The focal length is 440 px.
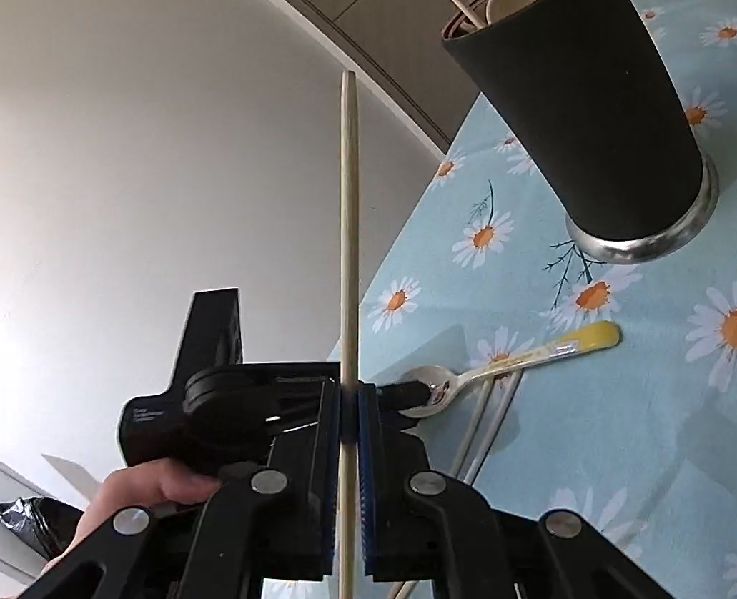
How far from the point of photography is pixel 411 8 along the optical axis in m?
1.23

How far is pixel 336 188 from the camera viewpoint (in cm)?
161.1

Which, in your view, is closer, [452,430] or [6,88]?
[452,430]

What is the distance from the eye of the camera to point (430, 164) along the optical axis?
6.068 ft

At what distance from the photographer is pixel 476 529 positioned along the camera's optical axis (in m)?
0.07

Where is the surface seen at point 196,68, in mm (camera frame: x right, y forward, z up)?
(-590, 1297, 806)

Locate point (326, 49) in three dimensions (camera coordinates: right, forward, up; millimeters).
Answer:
(-158, 1546, 996)

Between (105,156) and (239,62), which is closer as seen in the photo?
(105,156)

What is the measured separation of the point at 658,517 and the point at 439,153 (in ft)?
6.05

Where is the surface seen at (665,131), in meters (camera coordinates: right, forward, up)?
(0.159, 0.182, 0.088)

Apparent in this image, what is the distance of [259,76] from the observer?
1.42 metres

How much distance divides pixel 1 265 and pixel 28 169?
0.32m

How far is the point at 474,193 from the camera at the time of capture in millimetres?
416

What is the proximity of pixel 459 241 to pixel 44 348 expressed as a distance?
134.0 centimetres

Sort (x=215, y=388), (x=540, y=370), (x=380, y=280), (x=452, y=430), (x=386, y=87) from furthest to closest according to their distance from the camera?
1. (x=386, y=87)
2. (x=380, y=280)
3. (x=452, y=430)
4. (x=540, y=370)
5. (x=215, y=388)

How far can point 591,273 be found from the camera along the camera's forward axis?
259mm

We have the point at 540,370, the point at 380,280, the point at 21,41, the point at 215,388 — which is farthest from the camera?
the point at 21,41

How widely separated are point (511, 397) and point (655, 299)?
0.10 m

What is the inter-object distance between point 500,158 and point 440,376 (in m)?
0.24

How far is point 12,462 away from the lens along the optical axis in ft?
3.41

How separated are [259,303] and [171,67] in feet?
2.94

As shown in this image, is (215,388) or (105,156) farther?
(105,156)

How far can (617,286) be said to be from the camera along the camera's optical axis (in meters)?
0.24
